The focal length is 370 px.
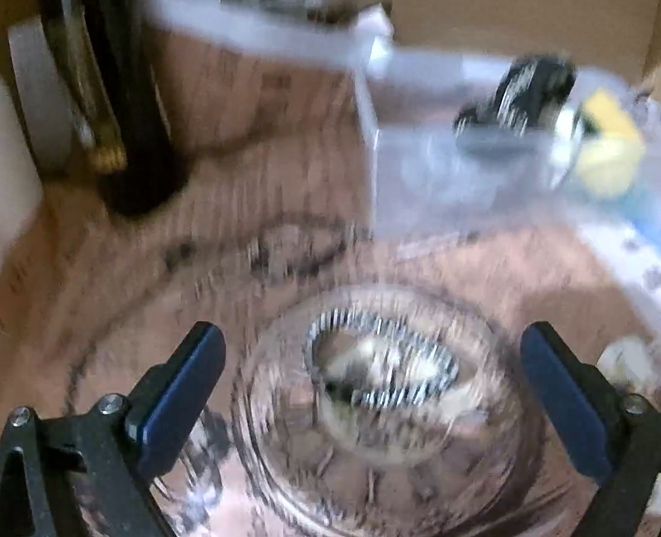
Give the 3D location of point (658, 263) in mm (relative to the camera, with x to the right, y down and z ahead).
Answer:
(230, 5, 188)

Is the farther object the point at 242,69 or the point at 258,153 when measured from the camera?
the point at 258,153

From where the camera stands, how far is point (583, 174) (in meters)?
0.186

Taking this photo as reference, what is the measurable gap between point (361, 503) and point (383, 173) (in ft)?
0.504

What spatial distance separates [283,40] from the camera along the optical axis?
0.765 ft

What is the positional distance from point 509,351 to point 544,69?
0.561 ft

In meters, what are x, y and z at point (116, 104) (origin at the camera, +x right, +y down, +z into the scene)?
(-0.149, -0.104, 0.203)

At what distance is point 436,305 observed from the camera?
0.187m

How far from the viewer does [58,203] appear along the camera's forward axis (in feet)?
0.738

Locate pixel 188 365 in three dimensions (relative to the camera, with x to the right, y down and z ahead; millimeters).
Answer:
(-37, 26, 90)

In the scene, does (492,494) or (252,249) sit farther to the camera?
(252,249)

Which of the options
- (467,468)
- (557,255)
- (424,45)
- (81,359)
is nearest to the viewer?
(467,468)

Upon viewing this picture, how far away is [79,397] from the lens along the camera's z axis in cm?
14.4

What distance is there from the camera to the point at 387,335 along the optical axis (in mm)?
173

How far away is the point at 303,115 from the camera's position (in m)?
0.295

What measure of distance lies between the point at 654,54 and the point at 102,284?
0.720 metres

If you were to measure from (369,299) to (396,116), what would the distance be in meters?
0.211

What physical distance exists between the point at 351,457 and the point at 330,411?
2.2 cm

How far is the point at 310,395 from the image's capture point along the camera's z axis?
0.151 meters

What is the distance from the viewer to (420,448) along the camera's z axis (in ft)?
0.430

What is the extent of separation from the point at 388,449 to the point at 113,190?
25.4 centimetres

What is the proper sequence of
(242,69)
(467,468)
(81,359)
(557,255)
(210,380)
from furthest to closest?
(242,69) → (557,255) → (81,359) → (467,468) → (210,380)

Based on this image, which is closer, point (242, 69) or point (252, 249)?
point (252, 249)
